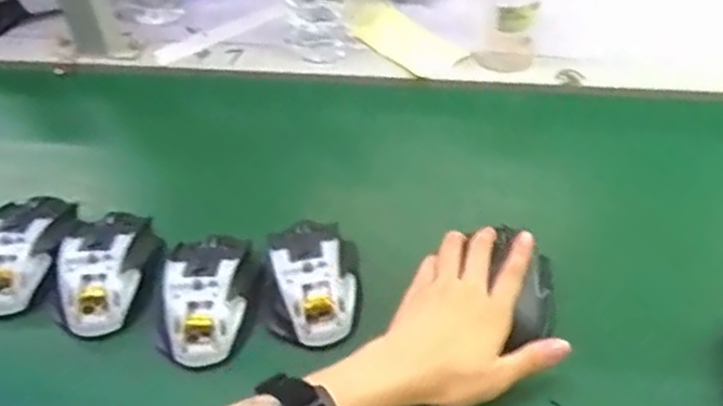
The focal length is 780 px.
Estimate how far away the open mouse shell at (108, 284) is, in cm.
61.5
